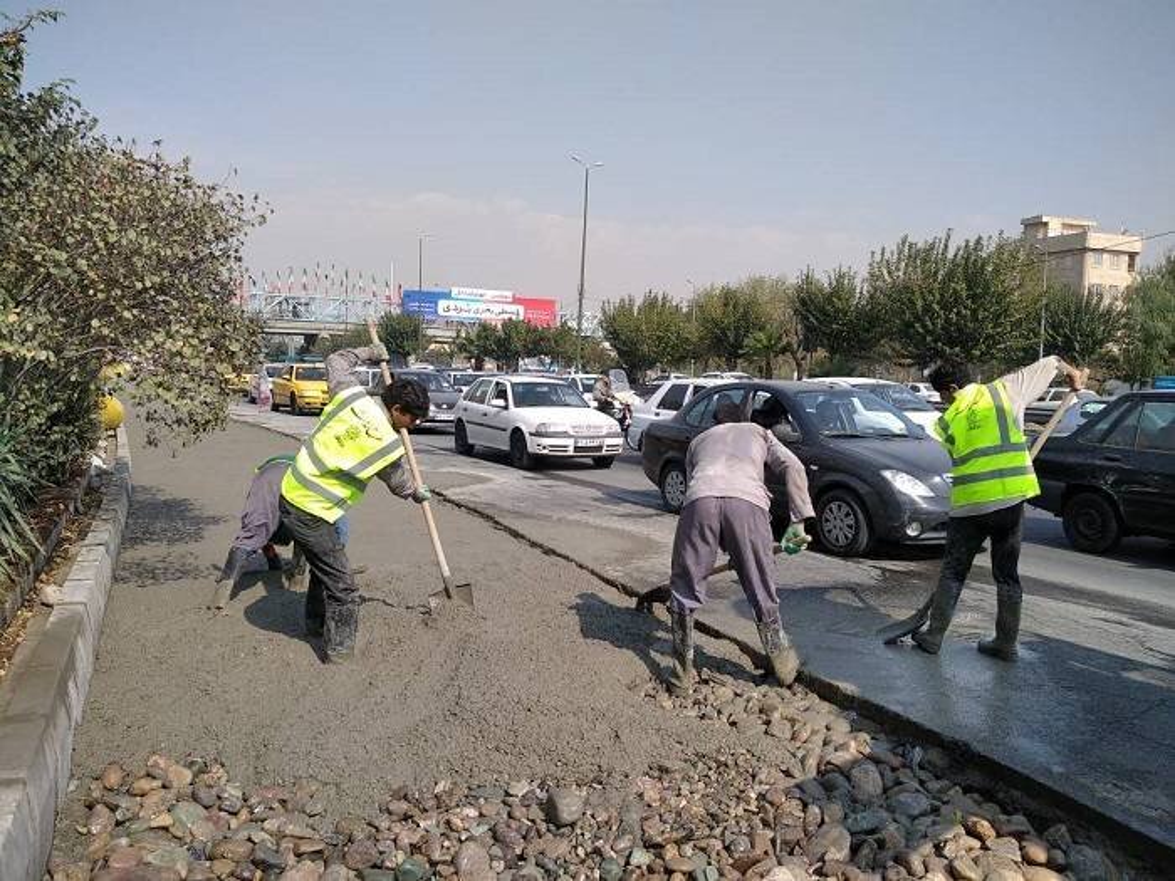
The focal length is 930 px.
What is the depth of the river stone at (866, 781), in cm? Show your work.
Endpoints: (866, 761), (866, 801)
True span ~ 16.9 cm
Span in pixels = 801 - 761 = 40 px
Depth = focal length * true span / span in pixels = 930 * 16.9 / 40 = 392.9 cm
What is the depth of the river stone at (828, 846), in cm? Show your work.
Endpoints: (804, 847), (850, 847)
True span ~ 17.2 cm
Span in pixels = 850 - 804 = 46 px
Depth = focal length * true span / span in pixels = 930 * 17.2 / 46 = 347.7 cm
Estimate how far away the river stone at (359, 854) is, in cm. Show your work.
Endpoints: (344, 855), (379, 855)
True span ~ 13.3 cm
Span in pixels = 379 - 344 = 35 px
Depth = focal length * true span / span in pixels = 930 * 13.3 / 35 = 353.4 cm
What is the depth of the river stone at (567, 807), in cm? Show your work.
Endpoints: (565, 787), (565, 826)
True span ~ 15.6 cm
Span in pixels = 826 - 787 = 39 px
Depth = focal length * true span / span in pixels = 930 * 15.6 / 39 = 372.0 cm
